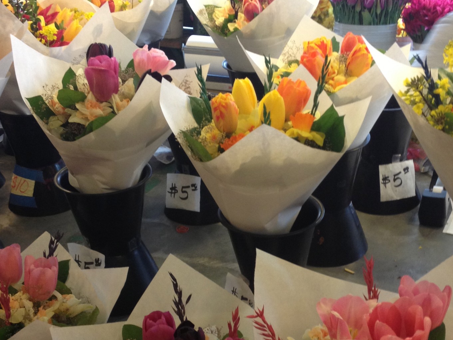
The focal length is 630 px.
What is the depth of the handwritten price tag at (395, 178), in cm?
163.7
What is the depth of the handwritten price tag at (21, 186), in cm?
169.9
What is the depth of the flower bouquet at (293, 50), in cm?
131.1
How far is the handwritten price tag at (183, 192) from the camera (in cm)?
163.1
